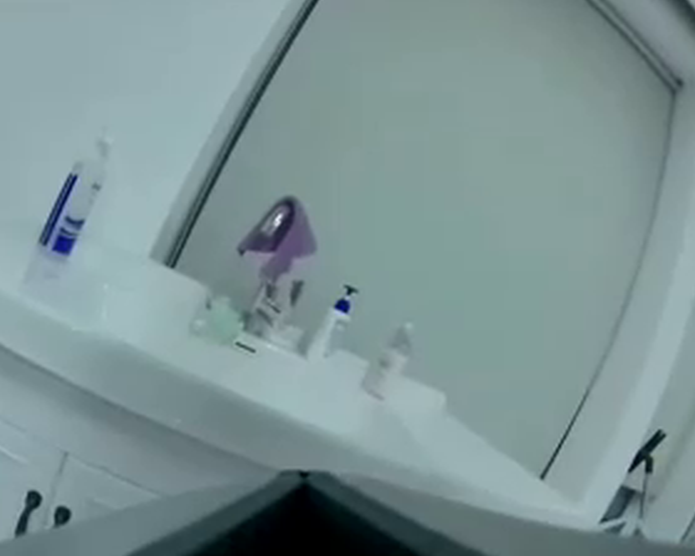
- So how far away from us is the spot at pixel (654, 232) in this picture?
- 1354 millimetres
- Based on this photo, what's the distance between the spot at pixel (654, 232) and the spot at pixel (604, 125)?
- 489 millimetres
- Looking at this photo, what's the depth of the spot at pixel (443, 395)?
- 901 millimetres
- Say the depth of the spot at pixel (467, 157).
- 1112 millimetres
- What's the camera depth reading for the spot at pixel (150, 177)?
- 728 millimetres
